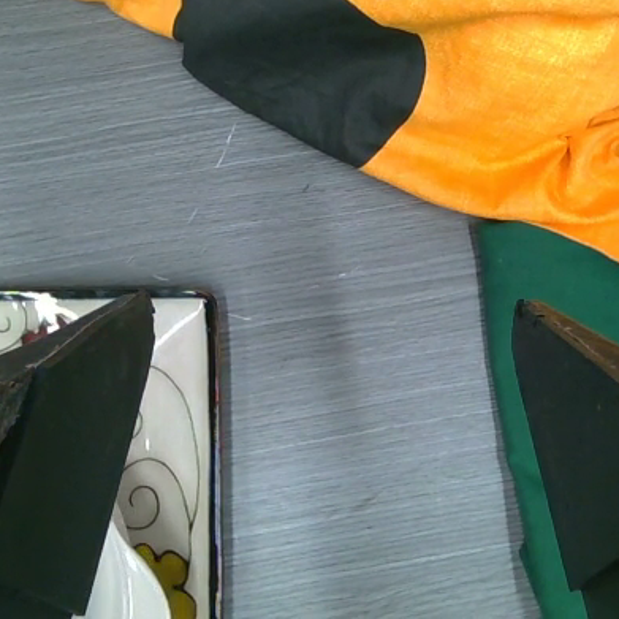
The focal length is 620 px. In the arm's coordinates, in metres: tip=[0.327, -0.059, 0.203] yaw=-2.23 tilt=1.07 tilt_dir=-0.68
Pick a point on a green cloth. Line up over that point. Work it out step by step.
Green cloth: at (526, 263)
Going straight down, the gripper lands at: (325, 339)
Offset right in the image ≈ 0.104 m
Offset up in the image ≈ 0.039 m
Image right, in the arm's axes = (cos(yaw), sin(yaw)) = (cos(-2.23), sin(-2.23)) = (-0.612, -0.790)
Image up, in the arm's axes = (-sin(yaw), cos(yaw)) = (0.790, -0.612)
Move = offset right * image right + offset up * image up = 0.104 * (-0.612, -0.790) + 0.039 * (0.790, -0.612) = (-0.033, -0.106) m
New position = tip + move = (0.327, -0.059) + (-0.033, -0.106) = (0.294, -0.165) m
Distance to move = sqrt((-0.033)^2 + (-0.106)^2) = 0.111 m
Lined up to begin with (within 0.02 m)? 0.111 >= 0.02, so no
